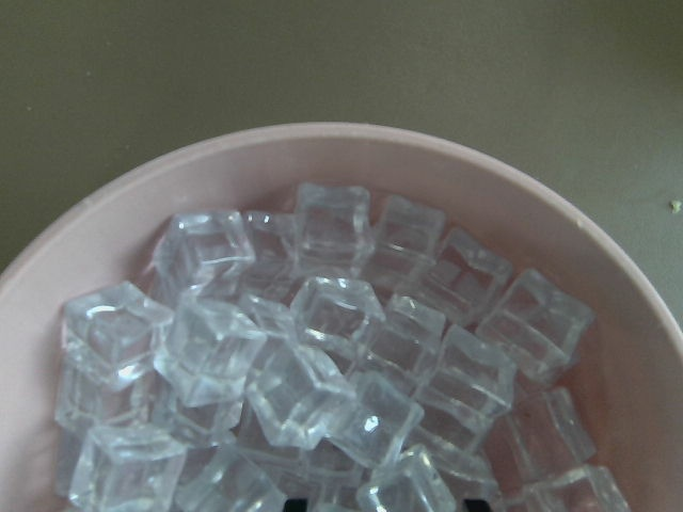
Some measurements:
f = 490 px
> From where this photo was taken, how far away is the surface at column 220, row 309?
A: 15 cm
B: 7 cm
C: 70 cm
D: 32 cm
A: 15 cm
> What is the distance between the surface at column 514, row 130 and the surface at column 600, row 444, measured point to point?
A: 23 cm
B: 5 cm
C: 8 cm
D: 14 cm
D: 14 cm
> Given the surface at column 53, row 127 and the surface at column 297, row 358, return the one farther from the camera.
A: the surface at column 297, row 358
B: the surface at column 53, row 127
B: the surface at column 53, row 127
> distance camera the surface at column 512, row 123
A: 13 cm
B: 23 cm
B: 23 cm
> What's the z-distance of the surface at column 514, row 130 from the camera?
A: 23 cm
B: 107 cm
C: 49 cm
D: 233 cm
A: 23 cm
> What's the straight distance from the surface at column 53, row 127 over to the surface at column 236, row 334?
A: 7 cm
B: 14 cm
B: 14 cm
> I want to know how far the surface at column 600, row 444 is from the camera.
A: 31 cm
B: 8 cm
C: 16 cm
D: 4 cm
C: 16 cm
